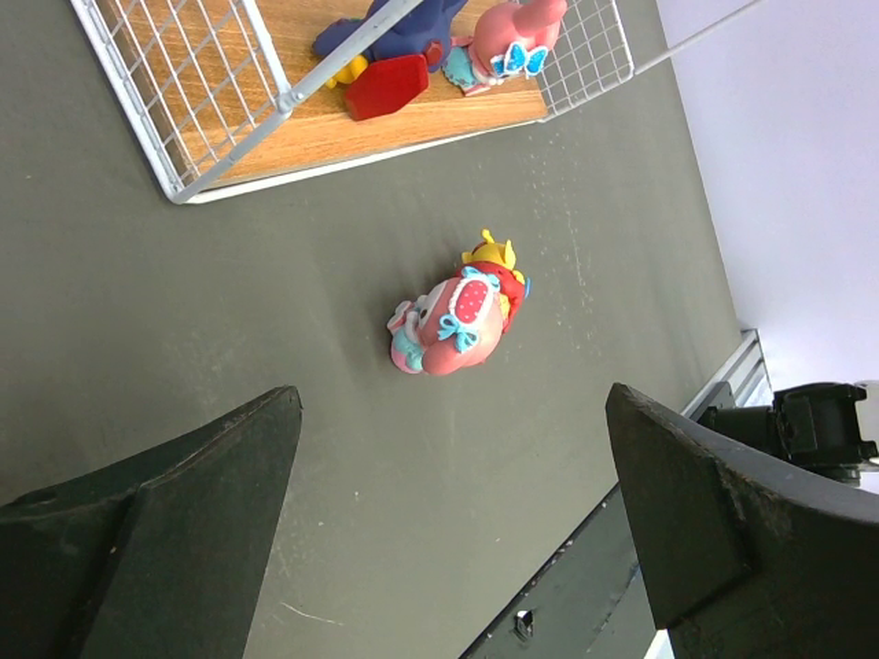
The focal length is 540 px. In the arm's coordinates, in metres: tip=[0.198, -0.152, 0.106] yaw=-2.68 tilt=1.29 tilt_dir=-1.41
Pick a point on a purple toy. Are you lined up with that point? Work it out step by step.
Purple toy: at (422, 30)
Where the gripper would land, going straight down: (274, 426)
Offset right in the picture ≈ 0.010 m
Offset up in the picture ≈ 0.154 m
Picture right, in the arm's axes = (cos(yaw), sin(yaw)) = (cos(-2.68), sin(-2.68)) = (-0.895, -0.445)
Picture up, in the arm's axes = (-sin(yaw), cos(yaw)) = (0.445, -0.895)
Move = offset right · picture right + offset up · picture up = 0.010 · (-0.895, -0.445) + 0.154 · (0.445, -0.895) = (0.060, -0.142) m
Goal = tip + move = (0.198, -0.152) + (0.060, -0.142) = (0.258, -0.294) m
Distance to move = √(0.060² + (-0.142)²) = 0.154 m
Lined up (within 0.02 m)? 0.154 ≥ 0.02, so no
